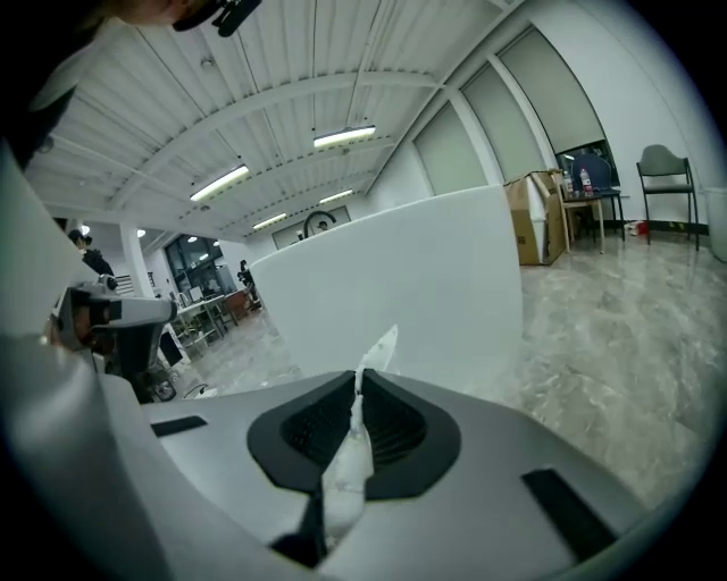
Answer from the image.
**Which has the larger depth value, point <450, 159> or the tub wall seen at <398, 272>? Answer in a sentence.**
The farther one is point <450, 159>.

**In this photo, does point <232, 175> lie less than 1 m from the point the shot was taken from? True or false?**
false

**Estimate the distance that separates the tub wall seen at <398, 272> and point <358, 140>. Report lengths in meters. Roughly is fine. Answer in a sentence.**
My estimate is 4.4 m.

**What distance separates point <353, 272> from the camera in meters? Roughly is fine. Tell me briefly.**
Maybe 0.3 m.

